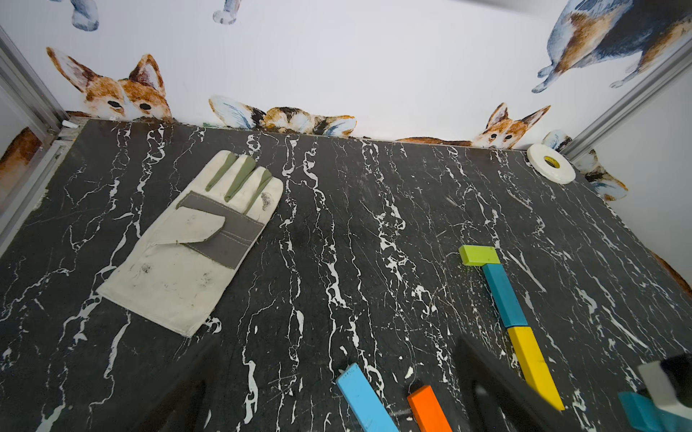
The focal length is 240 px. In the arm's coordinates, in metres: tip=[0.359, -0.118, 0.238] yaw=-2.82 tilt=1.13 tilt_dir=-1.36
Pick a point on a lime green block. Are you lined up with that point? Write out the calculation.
Lime green block: at (477, 255)
Where the gripper would land if lowered straight down: (294, 385)
Gap right in the image ≈ 0.283 m
Gap up in the image ≈ 0.168 m
Image right, in the arm's axes = (cos(yaw), sin(yaw)) = (cos(-2.82), sin(-2.82)) = (-0.949, -0.316)
Image up, in the arm's axes = (-sin(yaw), cos(yaw)) = (0.316, -0.949)
Move = gap right · image right + gap up · image up = 0.283 · (-0.949, -0.316) + 0.168 · (0.316, -0.949) = (-0.215, -0.249) m
Goal = tip + move = (0.359, -0.118) + (-0.215, -0.249) = (0.144, -0.367) m
Length of the move = √((-0.215)² + (-0.249)²) = 0.329 m
Lined up (within 0.02 m)? 0.329 ≥ 0.02, so no
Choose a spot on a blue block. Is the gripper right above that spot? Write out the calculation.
Blue block: at (371, 413)
Where the gripper would land if lowered straight down: (294, 385)
Gap right in the image ≈ 0.084 m
Gap up in the image ≈ -0.023 m
Image right, in the arm's axes = (cos(yaw), sin(yaw)) = (cos(-2.82), sin(-2.82)) = (-0.949, -0.316)
Image up, in the arm's axes = (-sin(yaw), cos(yaw)) = (0.316, -0.949)
Move = gap right · image right + gap up · image up = 0.084 · (-0.949, -0.316) + (-0.023) · (0.316, -0.949) = (-0.087, -0.005) m
Goal = tip + move = (0.359, -0.118) + (-0.087, -0.005) = (0.272, -0.123) m
Length of the move = √((-0.087)² + (-0.005)²) = 0.087 m
Lined up (within 0.02 m)? 0.087 ≥ 0.02, so no
